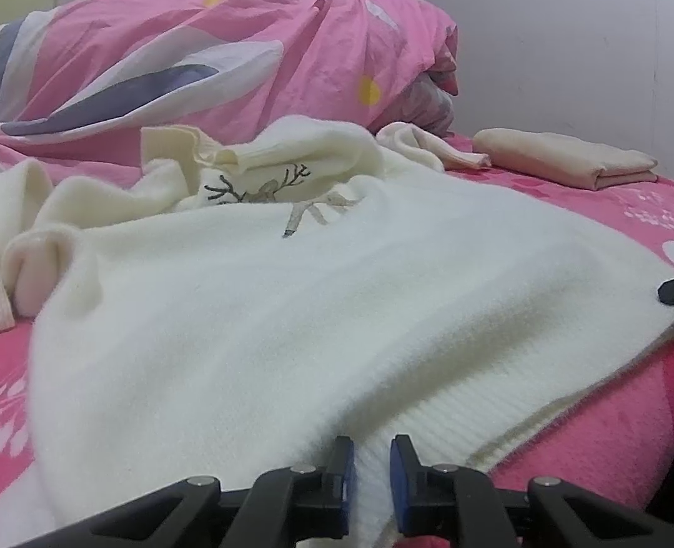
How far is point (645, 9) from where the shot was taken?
3.491 feet

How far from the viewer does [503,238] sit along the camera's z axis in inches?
12.33

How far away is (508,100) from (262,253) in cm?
158.7

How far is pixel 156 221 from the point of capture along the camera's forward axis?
36.2 centimetres

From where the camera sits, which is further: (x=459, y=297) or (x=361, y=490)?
(x=459, y=297)

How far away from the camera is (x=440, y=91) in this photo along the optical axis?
36.69 inches

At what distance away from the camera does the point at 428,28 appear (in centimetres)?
88.5

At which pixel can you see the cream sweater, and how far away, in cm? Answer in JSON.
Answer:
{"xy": [266, 312], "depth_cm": 24.5}

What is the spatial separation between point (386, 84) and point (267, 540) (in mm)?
760

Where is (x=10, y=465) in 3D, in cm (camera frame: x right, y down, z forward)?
(-14.8, 7.7, 15.7)

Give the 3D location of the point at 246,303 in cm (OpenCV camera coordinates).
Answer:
(-5.1, 1.6, 26.0)

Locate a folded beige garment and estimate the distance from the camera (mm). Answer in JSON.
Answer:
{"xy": [564, 159], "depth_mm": 589}

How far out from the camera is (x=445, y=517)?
0.089 metres

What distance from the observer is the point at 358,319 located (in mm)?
227

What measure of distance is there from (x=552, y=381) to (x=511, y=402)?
0.028m

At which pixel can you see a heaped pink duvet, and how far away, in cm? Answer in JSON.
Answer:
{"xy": [216, 54], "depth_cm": 50.5}

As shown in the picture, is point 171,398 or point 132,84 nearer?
point 171,398

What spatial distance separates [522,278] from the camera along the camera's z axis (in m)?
0.241

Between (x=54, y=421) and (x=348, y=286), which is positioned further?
(x=348, y=286)

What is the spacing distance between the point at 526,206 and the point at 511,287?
180mm
